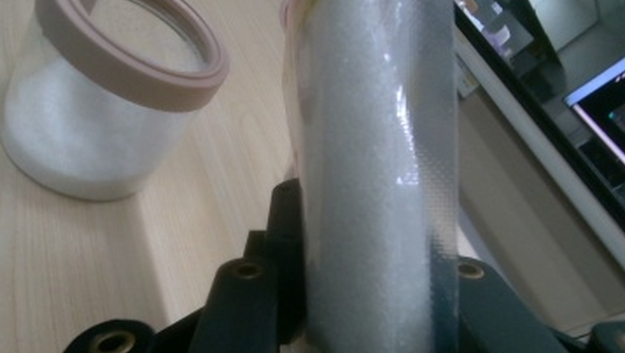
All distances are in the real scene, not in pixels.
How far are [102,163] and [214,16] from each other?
0.911 feet

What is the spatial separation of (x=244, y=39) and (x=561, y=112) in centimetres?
338.9

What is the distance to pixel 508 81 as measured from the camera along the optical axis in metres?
0.85

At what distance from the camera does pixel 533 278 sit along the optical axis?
0.98m

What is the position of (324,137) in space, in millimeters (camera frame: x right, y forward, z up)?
(2, 67, 7)

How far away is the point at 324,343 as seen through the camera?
2.60 inches

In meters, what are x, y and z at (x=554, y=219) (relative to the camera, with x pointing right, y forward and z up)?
(0.565, 0.906, -0.101)

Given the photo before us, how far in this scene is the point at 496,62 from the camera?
2.831 feet

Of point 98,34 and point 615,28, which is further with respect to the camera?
point 615,28

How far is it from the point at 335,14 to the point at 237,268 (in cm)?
5.1

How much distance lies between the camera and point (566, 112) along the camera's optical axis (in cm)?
307.8

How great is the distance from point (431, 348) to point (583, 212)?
913mm

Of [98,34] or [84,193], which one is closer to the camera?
[98,34]

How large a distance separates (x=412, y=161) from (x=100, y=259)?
0.17 m

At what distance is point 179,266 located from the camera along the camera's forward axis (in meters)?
0.21

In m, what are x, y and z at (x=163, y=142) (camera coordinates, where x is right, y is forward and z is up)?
(-0.075, 0.189, 0.017)

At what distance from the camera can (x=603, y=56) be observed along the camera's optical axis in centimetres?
302.1

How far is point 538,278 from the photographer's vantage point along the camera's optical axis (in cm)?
96.9

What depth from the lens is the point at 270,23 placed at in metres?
0.49

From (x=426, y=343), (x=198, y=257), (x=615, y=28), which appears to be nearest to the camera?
(x=426, y=343)

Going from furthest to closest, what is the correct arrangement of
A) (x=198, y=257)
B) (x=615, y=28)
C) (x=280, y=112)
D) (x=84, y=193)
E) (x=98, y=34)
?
(x=615, y=28) > (x=280, y=112) > (x=198, y=257) > (x=84, y=193) > (x=98, y=34)

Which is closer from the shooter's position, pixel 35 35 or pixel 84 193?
pixel 35 35

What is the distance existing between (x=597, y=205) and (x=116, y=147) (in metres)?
0.90
